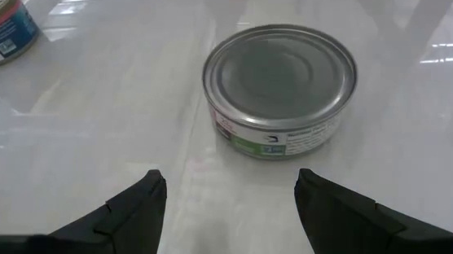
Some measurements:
Prompt: Along the gripper's pointing direction, would the can at (x=279, y=70) lie beyond a 30mm advance?
A: No B: Yes
Response: B

Prompt: How far is the can at (x=279, y=70) displaced sideways from the gripper fingers?
A: 32mm to the left B: 32mm to the right
Response: B

